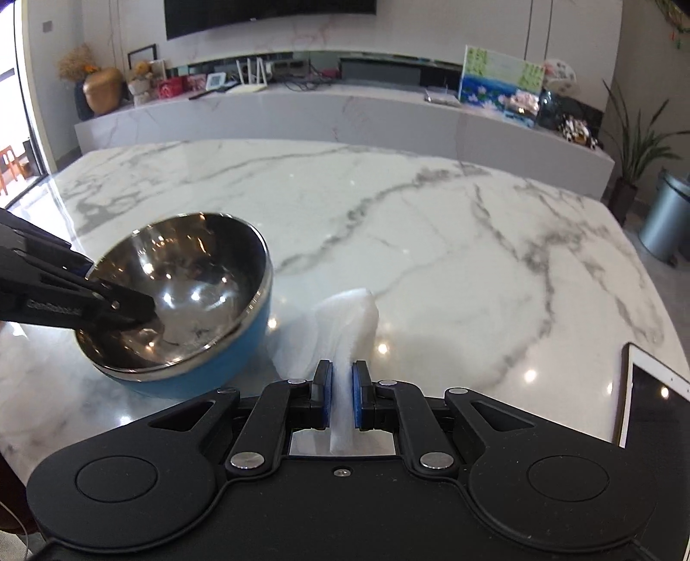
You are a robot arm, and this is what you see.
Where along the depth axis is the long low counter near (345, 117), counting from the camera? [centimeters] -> 128.3 centimeters
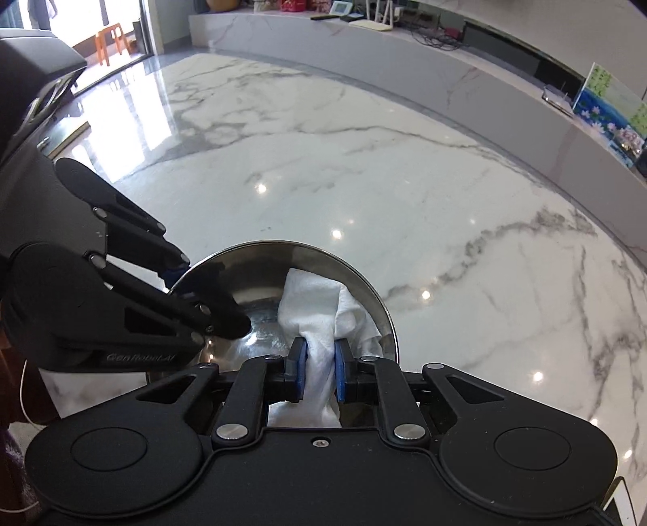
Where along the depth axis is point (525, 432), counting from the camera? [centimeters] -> 4.8 centimeters
